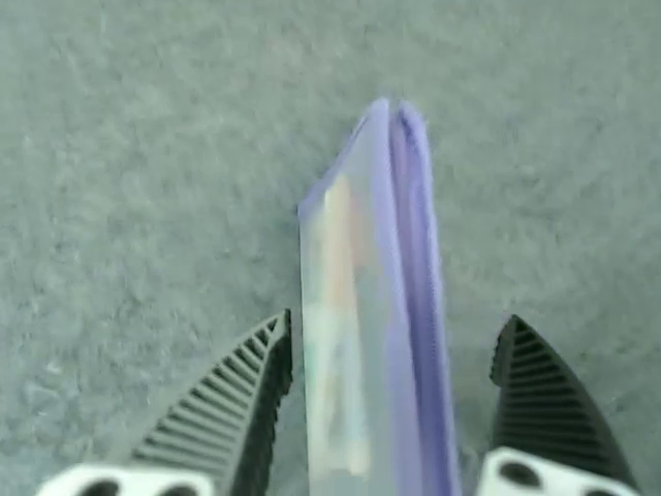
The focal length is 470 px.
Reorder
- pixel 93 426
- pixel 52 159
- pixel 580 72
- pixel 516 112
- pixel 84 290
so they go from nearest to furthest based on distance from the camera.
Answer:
pixel 93 426, pixel 84 290, pixel 52 159, pixel 516 112, pixel 580 72

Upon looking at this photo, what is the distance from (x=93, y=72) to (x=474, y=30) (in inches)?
11.17

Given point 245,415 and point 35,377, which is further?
point 35,377

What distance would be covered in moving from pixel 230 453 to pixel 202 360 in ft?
0.588

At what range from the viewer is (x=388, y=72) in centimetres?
34.3

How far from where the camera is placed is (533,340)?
108mm

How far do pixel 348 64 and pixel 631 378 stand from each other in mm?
281

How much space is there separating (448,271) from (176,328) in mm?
166

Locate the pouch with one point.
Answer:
(372, 259)

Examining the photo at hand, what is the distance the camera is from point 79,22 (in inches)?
12.13

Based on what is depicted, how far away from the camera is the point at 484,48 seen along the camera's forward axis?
37.0 cm

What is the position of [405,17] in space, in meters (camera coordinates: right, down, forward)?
(0.060, -0.180, 0.366)

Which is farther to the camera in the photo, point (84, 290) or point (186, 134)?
point (186, 134)

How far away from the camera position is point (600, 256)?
0.320 metres

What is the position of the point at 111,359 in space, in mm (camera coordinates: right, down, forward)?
(-112, 57, 241)

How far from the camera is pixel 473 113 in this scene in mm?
344

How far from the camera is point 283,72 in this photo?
0.325 m

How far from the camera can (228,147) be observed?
0.297 meters
